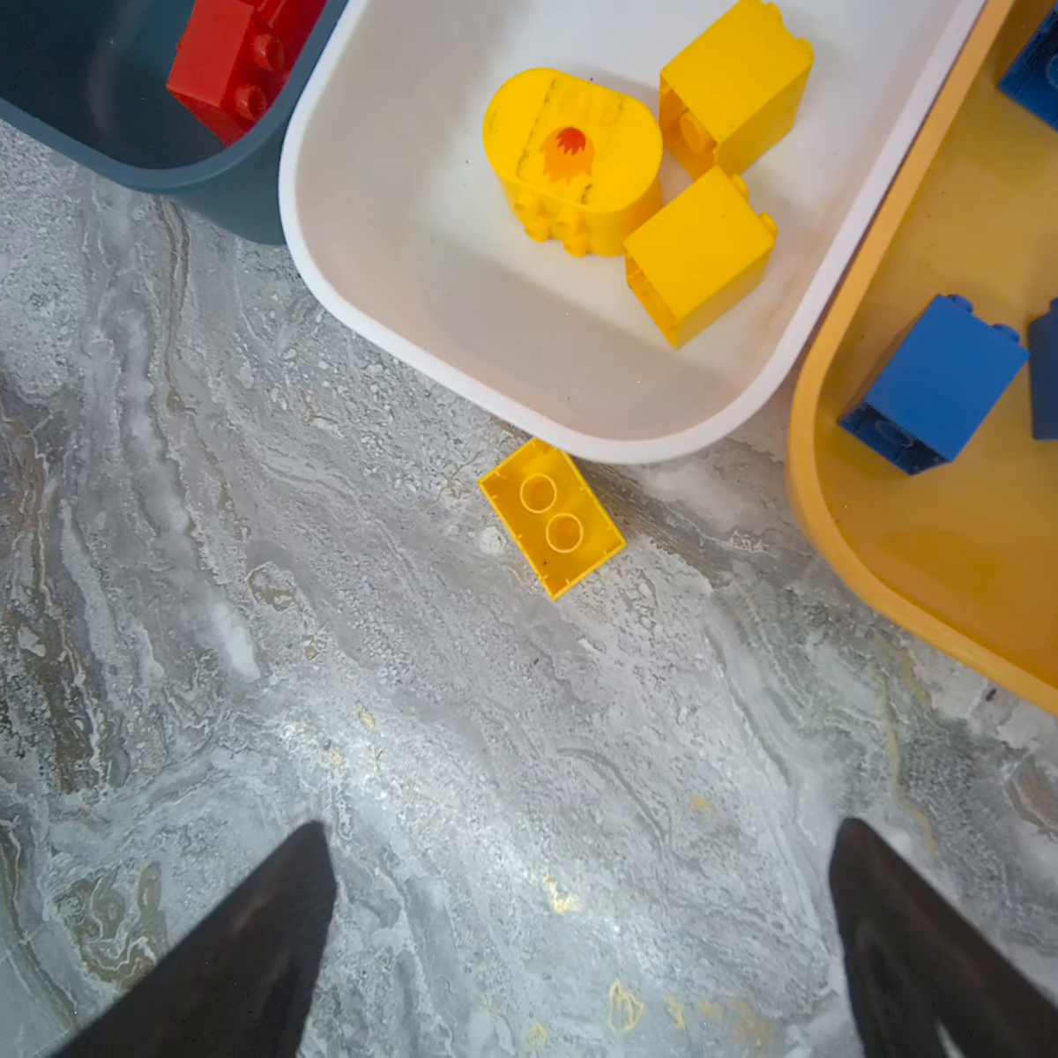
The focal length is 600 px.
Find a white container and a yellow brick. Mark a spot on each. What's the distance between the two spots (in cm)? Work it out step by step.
White container: at (527, 324), depth ~ 23.2 cm
Yellow brick: at (733, 85), depth ~ 19.4 cm
Difference across the image ~ 9.3 cm
Depth difference = 23.2 - 19.4 = 3.8 cm
Straight-line distance = sqrt(difference across the image**2 + depth difference**2) = sqrt(9.3**2 + 3.8**2) = 10.0 cm
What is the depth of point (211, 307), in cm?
25.3
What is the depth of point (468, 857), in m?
0.226
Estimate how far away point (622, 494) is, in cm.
22.6
